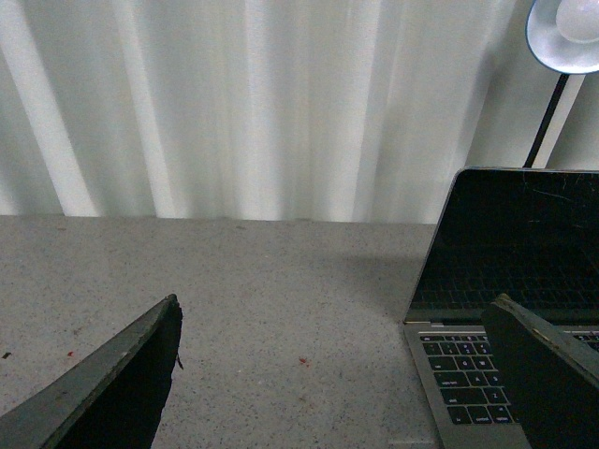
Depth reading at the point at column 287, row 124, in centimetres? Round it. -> roughly 56 centimeters
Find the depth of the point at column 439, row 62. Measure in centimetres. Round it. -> roughly 51 centimeters
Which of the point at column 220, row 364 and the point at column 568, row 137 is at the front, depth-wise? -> the point at column 220, row 364
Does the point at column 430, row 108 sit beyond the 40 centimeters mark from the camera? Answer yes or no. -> yes
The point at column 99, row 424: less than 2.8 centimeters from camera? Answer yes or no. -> no
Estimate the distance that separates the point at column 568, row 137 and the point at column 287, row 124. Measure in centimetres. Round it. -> roughly 43 centimeters
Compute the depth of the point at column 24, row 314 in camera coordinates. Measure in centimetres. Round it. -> roughly 43 centimeters
